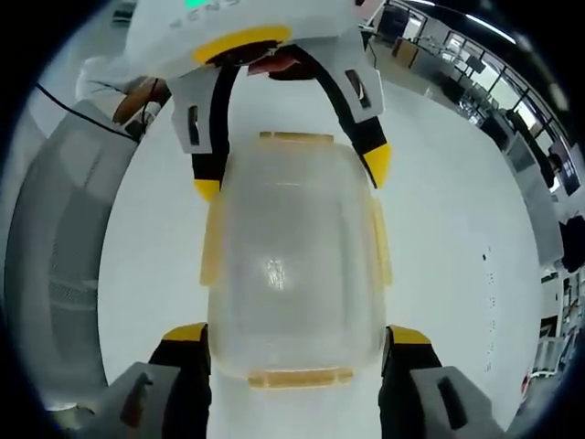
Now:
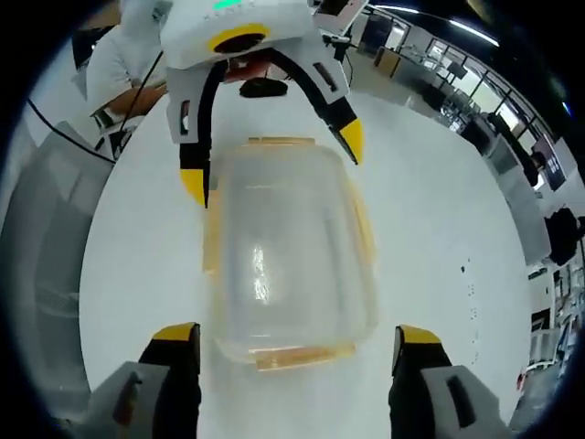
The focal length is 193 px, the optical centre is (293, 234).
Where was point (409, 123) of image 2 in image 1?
[430, 114]
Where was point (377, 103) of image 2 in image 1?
[399, 94]
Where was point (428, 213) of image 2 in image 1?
[448, 203]
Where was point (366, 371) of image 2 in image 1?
hidden
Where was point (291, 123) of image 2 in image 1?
[318, 108]
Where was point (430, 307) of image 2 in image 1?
[448, 293]
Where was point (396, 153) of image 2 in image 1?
[419, 143]
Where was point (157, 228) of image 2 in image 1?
[187, 204]
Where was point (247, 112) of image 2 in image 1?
[274, 96]
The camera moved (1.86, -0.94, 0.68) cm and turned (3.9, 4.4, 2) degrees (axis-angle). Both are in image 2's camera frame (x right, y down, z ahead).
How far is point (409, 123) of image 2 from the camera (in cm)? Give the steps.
In image 1: (430, 114)
Lens distortion: too large to triangulate
Estimated depth ~ 38.2 cm
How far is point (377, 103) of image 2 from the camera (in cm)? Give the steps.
In image 1: (399, 94)
Lens distortion: too large to triangulate
Estimated depth ~ 39.1 cm
